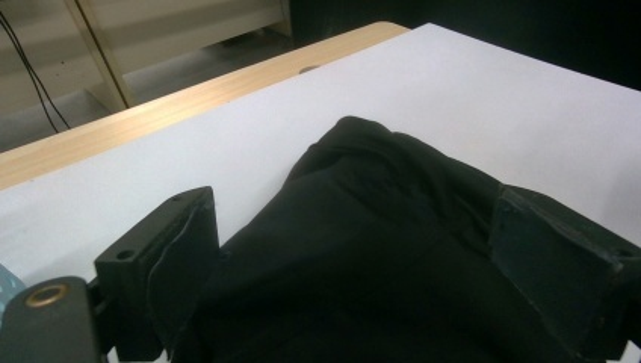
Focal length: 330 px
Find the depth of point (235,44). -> I'd say 1.985 m.
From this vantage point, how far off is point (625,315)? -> I'd say 0.060 m.
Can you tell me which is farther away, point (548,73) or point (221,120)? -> The farther one is point (548,73).
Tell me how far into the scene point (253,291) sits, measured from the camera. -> Point (253,291) sits about 0.204 m away.
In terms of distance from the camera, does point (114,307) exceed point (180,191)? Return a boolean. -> False
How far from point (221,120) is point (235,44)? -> My estimate is 1.842 m.
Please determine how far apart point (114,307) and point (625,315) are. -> I'd say 0.095 m.
